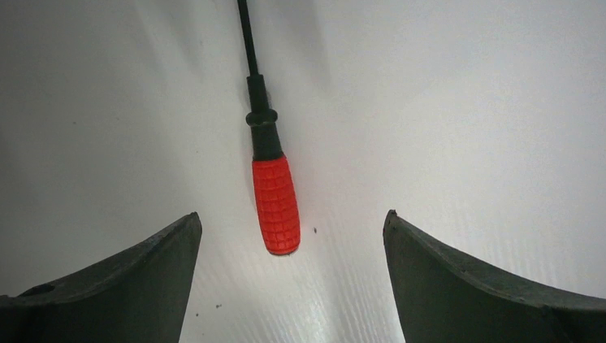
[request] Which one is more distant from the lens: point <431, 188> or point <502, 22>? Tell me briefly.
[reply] My answer is point <431, 188>.
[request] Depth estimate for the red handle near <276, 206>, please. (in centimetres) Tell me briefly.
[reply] Roughly 18.2cm.
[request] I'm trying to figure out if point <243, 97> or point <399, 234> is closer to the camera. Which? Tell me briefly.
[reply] Point <399, 234> is in front.
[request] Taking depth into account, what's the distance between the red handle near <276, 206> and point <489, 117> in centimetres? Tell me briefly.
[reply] Close to 12.1cm.
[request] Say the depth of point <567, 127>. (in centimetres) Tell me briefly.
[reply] Close to 18.6cm.
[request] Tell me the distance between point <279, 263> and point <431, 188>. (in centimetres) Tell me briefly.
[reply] I get 10.2cm.
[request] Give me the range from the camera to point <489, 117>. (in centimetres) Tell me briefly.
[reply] Somewhere near 18.4cm.
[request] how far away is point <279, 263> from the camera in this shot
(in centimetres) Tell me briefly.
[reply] The depth is 22.2cm.
